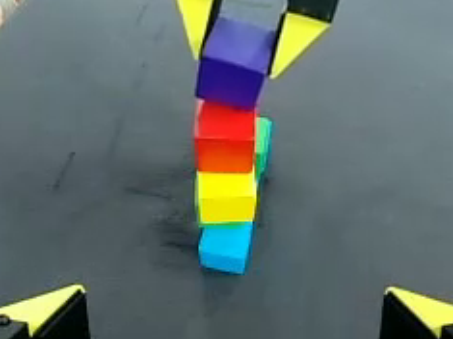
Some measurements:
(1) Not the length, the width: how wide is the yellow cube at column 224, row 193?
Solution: About 1.2 inches.
